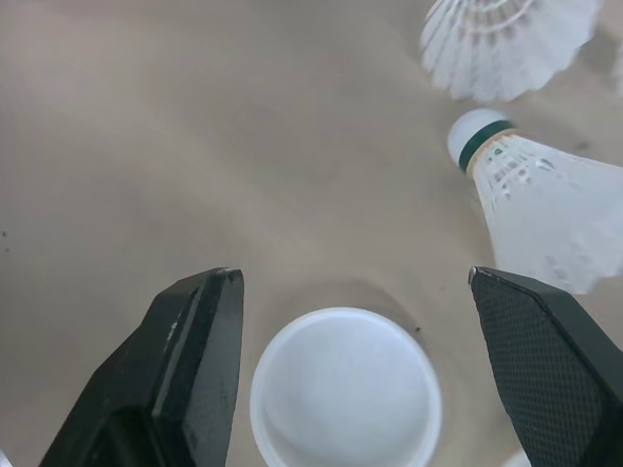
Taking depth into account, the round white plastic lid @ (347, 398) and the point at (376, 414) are 1.2 cm apart.
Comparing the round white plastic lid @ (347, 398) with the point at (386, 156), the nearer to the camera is the round white plastic lid @ (347, 398).
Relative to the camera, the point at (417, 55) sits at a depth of 21.1 cm.
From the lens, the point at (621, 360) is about 6.1 cm away.
